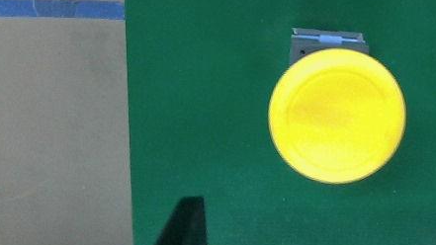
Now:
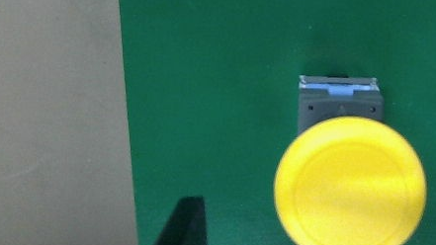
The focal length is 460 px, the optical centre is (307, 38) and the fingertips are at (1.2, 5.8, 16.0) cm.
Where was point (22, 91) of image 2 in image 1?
[20, 120]
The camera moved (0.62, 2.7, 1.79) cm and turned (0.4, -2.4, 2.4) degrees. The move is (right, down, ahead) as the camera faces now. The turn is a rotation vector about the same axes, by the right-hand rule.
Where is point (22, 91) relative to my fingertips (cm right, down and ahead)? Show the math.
Match in image 1: (20, 120)
Lens distortion: small
Corrected for the turn = (20, 120) rotated by (-0.4, 2.4, -2.4) degrees = (49, 133)
Disparity in y = 133 - 91 = 42 px
Pixels from centre = 133 - 38 = 95 px
Depth = (focal length * move down - pixels from centre * move ahead) / disparity = (460 * 2.7 - 95 * 1.79) / 42 = (1242 - 170.05) / 42 = 1071.95 / 42 = 25.5 cm
Right of the camera = (x - centre x) * depth / focal length = (22 - 307) * 25.5 / 460 = -15.8 cm
Down from the camera = (y - centre y) * depth / focal length = (91 - 38) * 25.5 / 460 = 2.9 cm
Offset = (right, down, depth) - fingertips = (-15.8, 2.9, 25.5) - (1.2, 5.8, 16.0) = (-17.0, -2.9, 9.5) cm
Between the fingers? no
